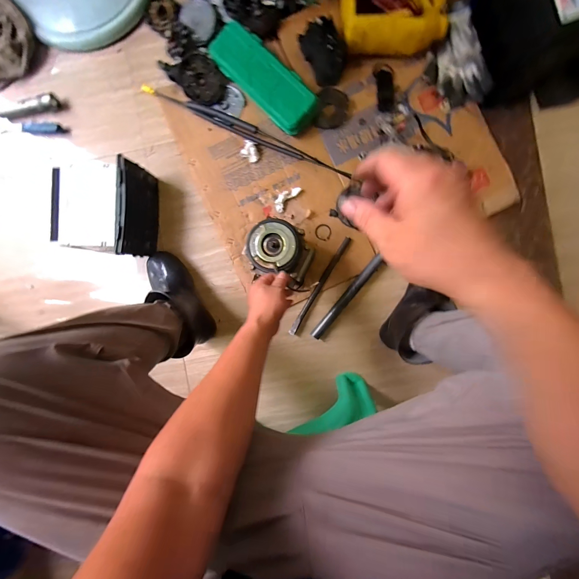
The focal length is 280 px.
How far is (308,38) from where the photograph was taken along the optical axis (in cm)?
64.5

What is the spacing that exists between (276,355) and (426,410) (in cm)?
42.3

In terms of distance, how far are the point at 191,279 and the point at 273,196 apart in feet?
0.964

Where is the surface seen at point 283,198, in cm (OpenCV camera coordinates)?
(-1.4, -22.3, 69.6)

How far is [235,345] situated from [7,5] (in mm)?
1055

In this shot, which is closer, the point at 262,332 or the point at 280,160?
the point at 262,332

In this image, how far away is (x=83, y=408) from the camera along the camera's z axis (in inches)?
12.10

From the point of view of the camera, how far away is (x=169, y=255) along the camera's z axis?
2.347 ft

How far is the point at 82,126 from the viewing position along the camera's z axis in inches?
30.05

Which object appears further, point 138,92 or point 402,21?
point 138,92

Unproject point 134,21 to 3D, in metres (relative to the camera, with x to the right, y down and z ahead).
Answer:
(-0.402, -0.696, 0.739)

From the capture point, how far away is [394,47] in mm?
642

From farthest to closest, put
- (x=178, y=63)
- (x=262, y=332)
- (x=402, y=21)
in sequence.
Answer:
1. (x=178, y=63)
2. (x=402, y=21)
3. (x=262, y=332)

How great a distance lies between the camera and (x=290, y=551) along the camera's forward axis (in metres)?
0.277

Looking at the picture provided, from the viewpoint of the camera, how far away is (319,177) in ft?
2.296

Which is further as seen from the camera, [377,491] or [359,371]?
[359,371]

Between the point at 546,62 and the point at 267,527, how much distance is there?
36.54 inches

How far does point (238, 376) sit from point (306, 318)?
38.2cm

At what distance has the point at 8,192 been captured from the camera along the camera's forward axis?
3.250 feet

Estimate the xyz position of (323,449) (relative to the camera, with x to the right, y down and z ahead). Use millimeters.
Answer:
(43, 203, 362)

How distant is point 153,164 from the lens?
739 millimetres

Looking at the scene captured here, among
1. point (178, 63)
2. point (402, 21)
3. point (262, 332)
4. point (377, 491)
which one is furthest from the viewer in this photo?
point (178, 63)

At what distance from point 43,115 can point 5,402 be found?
838 mm
